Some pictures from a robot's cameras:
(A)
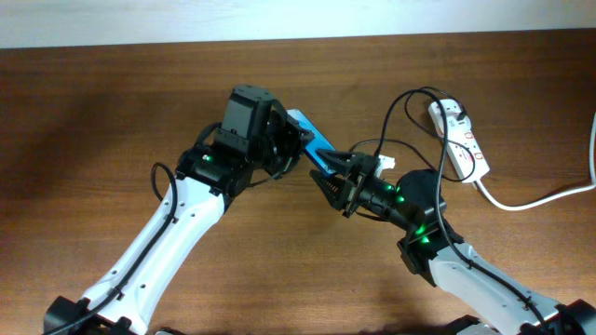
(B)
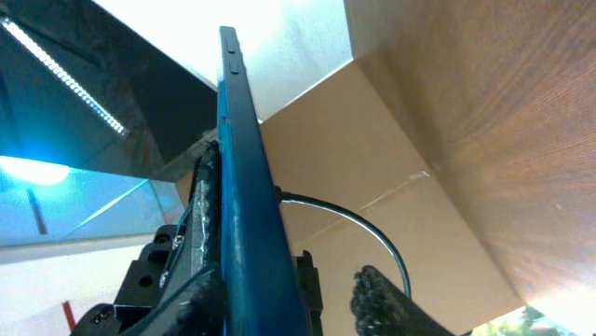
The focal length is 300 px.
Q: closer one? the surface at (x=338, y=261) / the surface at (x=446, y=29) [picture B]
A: That's the surface at (x=446, y=29).
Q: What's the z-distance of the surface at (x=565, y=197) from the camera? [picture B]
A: Its depth is about 33.5 centimetres.
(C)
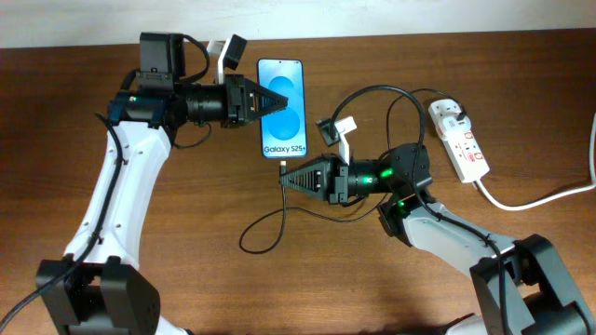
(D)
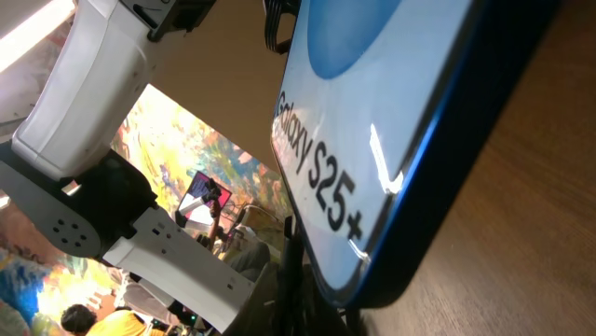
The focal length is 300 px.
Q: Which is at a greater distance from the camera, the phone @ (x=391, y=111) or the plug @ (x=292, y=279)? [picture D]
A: The plug is the farther one.
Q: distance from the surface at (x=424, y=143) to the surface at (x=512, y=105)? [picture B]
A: I'd say 42.3 centimetres.
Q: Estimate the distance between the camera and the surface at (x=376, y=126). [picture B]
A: Roughly 88.5 centimetres from the viewpoint.
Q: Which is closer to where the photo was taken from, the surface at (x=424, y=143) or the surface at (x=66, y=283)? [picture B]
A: the surface at (x=424, y=143)
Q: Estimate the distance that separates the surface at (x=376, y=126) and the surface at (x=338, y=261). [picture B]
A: I'd say 40.4 centimetres.
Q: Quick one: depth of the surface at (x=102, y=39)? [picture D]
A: 21.2 centimetres, roughly.
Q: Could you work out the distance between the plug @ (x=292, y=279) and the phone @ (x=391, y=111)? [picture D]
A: Looks like 5.9 centimetres.
